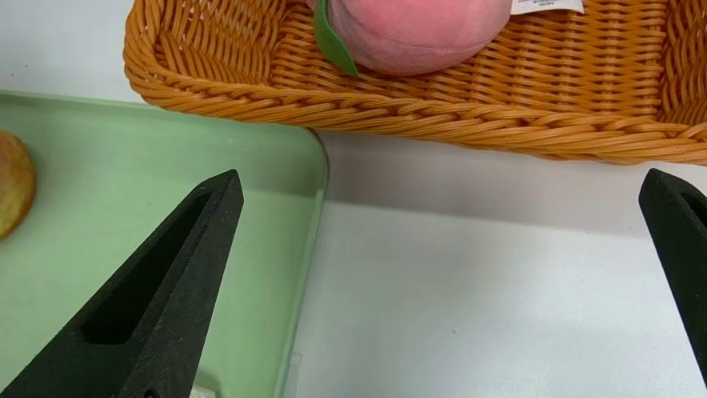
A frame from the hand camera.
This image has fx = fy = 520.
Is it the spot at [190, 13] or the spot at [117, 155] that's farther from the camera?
spot at [117, 155]
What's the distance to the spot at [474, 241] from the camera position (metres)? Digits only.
0.276
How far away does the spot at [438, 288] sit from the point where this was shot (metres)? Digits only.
0.272
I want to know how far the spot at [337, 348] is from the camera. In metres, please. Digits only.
0.271
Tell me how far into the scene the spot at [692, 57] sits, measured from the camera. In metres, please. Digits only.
0.253
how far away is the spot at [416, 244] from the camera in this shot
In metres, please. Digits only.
0.282
